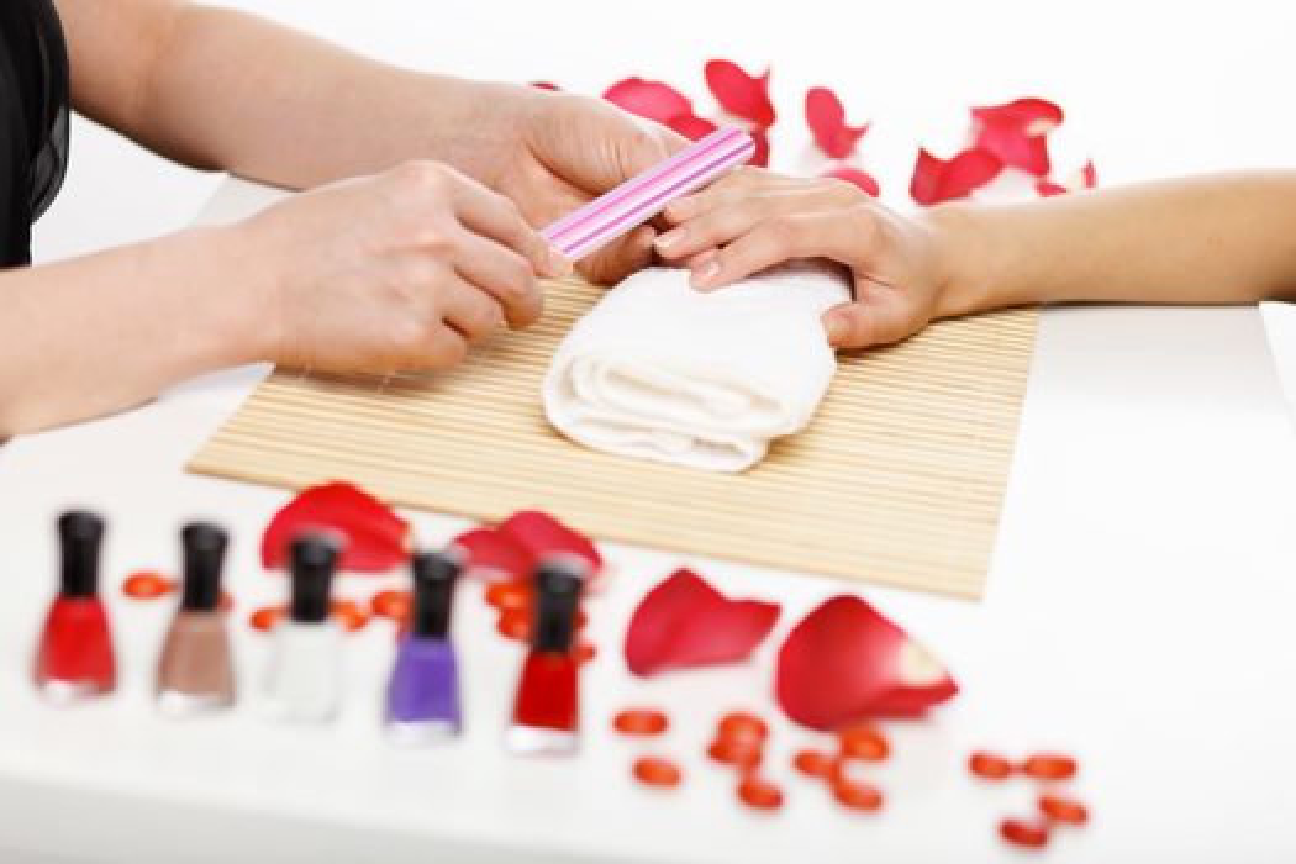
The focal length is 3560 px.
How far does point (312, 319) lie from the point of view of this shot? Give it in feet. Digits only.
5.7

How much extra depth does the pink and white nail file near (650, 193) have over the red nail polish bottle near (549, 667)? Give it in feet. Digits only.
1.4

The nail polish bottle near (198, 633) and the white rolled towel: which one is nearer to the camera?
nail polish bottle

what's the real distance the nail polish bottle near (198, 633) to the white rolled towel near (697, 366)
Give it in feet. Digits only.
1.1

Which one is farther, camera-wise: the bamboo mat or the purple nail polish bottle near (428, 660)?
bamboo mat

